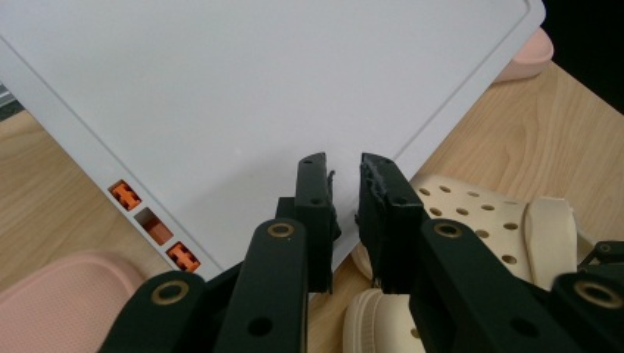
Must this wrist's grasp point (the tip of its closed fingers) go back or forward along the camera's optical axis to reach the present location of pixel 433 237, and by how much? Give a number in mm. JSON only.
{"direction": "back", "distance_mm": 45}

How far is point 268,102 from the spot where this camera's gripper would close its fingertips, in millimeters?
52

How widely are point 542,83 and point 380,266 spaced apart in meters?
0.49

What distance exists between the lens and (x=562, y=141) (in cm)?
39.9

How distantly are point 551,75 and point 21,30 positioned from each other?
1.853 feet

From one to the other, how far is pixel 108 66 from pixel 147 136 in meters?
0.03

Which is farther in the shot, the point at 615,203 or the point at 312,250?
the point at 615,203

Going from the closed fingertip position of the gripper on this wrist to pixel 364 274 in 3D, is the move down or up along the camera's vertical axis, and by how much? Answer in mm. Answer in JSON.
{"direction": "down", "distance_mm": 77}

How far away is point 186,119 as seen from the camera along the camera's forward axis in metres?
0.12

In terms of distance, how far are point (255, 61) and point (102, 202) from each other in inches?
7.88

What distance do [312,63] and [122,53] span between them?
0.08 metres

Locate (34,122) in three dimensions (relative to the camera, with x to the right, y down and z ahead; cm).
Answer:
(-23.7, -4.6, 27.1)

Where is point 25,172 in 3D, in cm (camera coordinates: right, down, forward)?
(-22.8, -0.2, 25.3)

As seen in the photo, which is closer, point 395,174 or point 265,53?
point 395,174

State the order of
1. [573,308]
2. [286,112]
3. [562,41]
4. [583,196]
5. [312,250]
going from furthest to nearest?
[562,41], [583,196], [286,112], [312,250], [573,308]

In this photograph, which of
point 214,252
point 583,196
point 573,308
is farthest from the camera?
point 583,196

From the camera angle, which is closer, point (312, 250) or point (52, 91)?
point (312, 250)

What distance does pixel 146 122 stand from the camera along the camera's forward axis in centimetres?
11.5

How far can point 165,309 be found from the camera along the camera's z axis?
5.2 centimetres

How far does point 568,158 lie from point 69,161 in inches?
21.06

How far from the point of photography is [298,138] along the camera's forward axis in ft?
0.43

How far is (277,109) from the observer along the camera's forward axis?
0.439ft

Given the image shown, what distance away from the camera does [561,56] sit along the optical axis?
1.821 ft

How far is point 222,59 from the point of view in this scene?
134mm

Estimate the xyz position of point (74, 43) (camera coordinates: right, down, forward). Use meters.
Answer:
(-0.086, -0.049, 0.115)

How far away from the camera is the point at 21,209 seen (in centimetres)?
24.2

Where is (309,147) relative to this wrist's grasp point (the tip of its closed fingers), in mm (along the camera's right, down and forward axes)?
(-11, -18, 18)
